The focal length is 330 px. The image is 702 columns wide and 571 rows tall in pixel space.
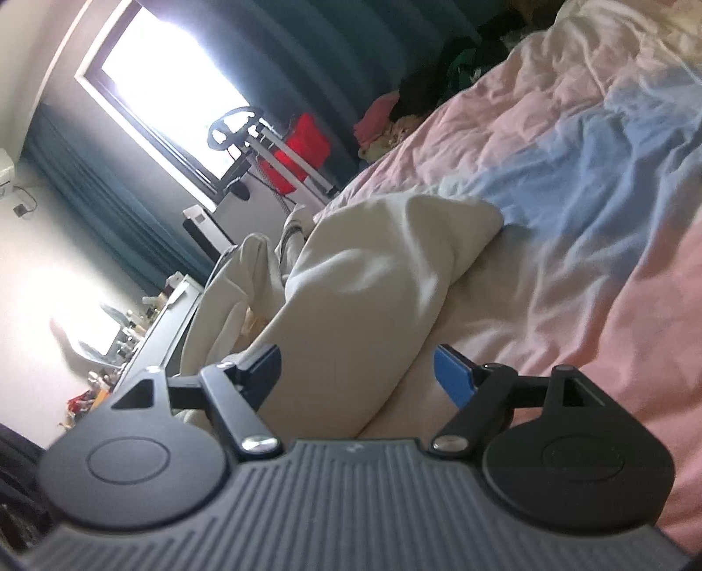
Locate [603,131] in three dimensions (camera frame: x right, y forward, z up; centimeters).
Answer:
(24.5, 23.6, 14.6)

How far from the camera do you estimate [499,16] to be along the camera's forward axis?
1060 millimetres

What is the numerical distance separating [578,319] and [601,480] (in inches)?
6.13

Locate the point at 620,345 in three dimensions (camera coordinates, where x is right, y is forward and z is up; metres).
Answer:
(0.142, 0.133, -0.037)

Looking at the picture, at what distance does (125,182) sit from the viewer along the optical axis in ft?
5.583

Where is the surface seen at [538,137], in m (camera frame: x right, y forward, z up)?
(0.210, 0.315, 0.163)

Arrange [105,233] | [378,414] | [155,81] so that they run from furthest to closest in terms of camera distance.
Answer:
[105,233] > [155,81] > [378,414]

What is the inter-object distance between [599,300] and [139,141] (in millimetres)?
2292

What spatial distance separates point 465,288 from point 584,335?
11.5cm

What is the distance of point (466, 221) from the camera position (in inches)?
10.40

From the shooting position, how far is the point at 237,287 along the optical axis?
483 millimetres

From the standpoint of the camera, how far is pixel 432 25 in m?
1.180

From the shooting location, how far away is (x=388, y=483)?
0.047m

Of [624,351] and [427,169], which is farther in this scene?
[427,169]

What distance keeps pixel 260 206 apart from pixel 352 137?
690 millimetres

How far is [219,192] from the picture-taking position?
1.848 m

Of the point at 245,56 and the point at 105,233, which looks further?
the point at 105,233

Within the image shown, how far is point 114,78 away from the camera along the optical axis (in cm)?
137.6

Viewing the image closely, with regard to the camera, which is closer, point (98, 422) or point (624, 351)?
point (98, 422)

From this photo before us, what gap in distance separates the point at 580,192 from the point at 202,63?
190.5 centimetres

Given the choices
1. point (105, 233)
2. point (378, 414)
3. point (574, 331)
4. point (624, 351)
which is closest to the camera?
point (624, 351)

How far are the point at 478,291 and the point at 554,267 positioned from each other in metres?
0.065

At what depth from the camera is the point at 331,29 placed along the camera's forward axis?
1227 mm
